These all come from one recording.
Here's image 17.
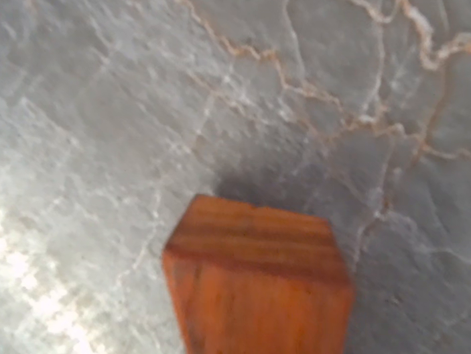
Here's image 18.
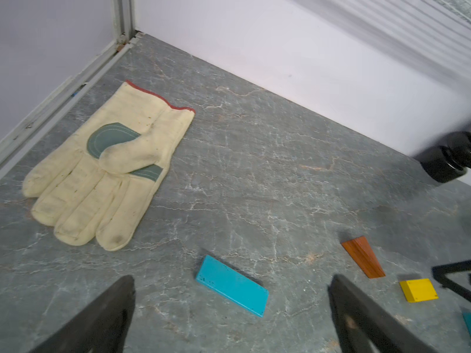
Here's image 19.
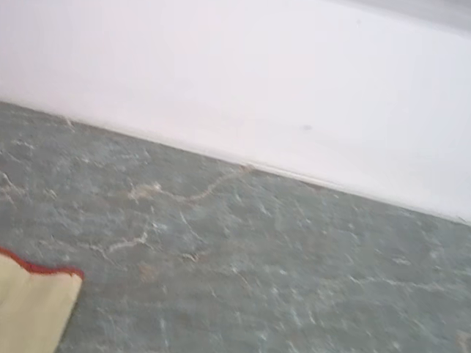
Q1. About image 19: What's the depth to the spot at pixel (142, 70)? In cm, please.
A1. 49.1 cm, roughly.

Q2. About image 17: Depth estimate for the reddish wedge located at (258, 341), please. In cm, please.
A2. About 6.1 cm.

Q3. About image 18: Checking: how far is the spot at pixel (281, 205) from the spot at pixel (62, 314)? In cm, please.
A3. About 30.4 cm apart.

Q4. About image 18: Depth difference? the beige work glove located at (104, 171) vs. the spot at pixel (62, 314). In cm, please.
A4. The beige work glove located at (104, 171) is farther by 6.6 cm.

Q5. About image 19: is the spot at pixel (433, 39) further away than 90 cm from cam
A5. No.

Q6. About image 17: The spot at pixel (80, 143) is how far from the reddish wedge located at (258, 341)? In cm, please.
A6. About 5.1 cm.

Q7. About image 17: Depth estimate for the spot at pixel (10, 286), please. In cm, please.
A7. Close to 9.5 cm.

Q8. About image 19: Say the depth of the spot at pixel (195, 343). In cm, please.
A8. It's 37.3 cm away.

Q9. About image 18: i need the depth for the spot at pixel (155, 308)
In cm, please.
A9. Looks like 21.7 cm.

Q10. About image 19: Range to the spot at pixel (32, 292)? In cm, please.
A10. The spot at pixel (32, 292) sits about 33.5 cm away.

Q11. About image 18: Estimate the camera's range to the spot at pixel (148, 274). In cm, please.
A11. I'd say 22.9 cm.

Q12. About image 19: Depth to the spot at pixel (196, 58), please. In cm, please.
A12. 48.9 cm from the camera.

